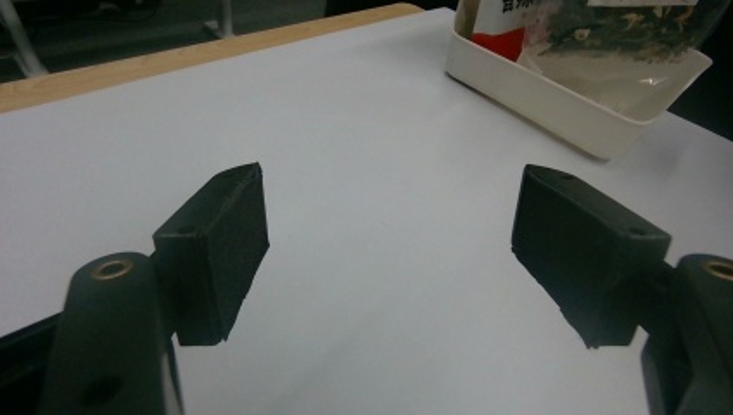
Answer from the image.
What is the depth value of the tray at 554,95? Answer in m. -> Maybe 0.367 meters.
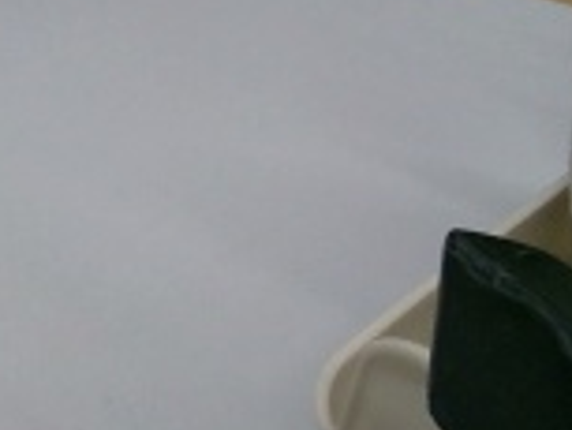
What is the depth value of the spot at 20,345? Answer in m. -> Maybe 0.243 meters.
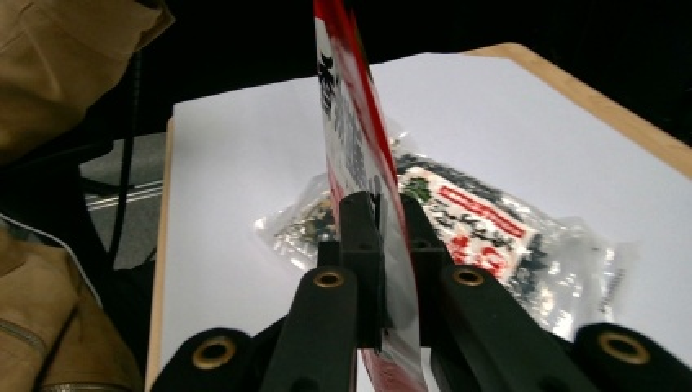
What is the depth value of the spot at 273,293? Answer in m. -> Maybe 0.291 meters.
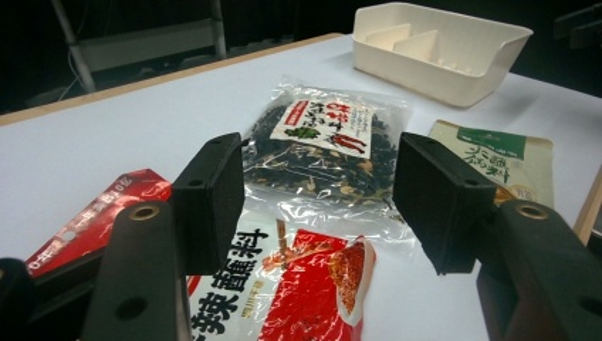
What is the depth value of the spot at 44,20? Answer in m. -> Maybe 1.569 meters.
